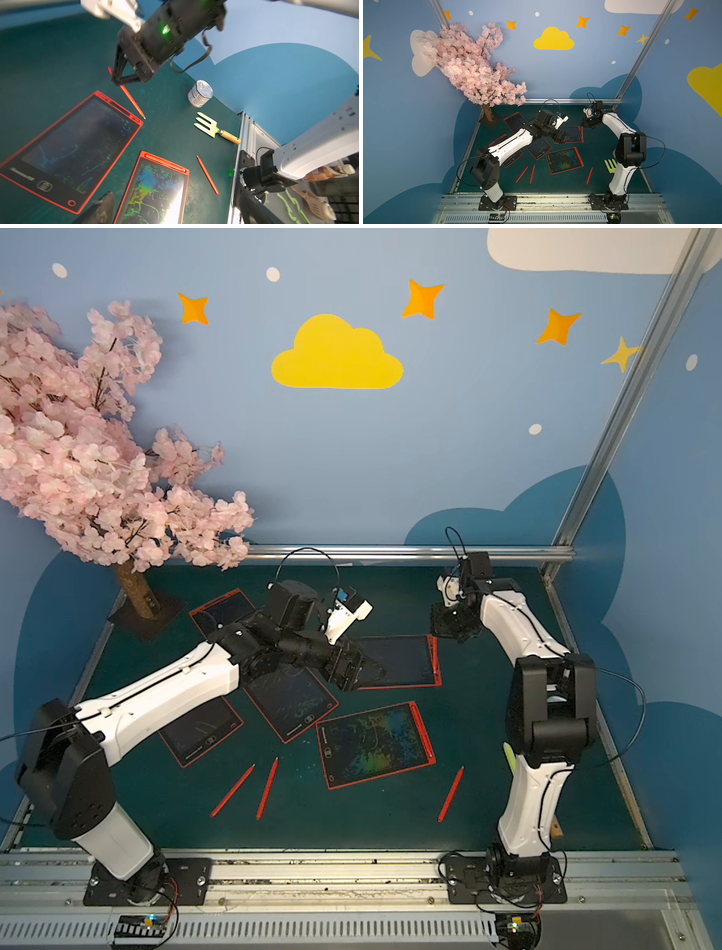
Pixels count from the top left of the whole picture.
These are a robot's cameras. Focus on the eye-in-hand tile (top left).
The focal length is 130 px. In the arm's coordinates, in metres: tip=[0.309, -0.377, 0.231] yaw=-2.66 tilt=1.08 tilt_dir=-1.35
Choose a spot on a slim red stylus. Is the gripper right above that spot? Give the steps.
Slim red stylus: at (132, 100)
Where the gripper would land: (132, 198)
Offset right in the image ≈ -0.041 m
Offset up in the image ≈ 0.223 m
Image right, in the arm's axes = (cos(yaw), sin(yaw)) = (cos(-2.66), sin(-2.66)) = (-0.886, -0.463)
Image up, in the arm's axes = (-sin(yaw), cos(yaw)) = (0.463, -0.886)
Move = offset right × image right + offset up × image up = -0.041 × (-0.886, -0.463) + 0.223 × (0.463, -0.886) = (0.140, -0.179) m
Goal = tip + move = (0.309, -0.377) + (0.140, -0.179) = (0.449, -0.556) m
Length of the move = √(0.140² + (-0.179)²) = 0.227 m
Lined up (within 0.02 m)? 0.227 ≥ 0.02, so no
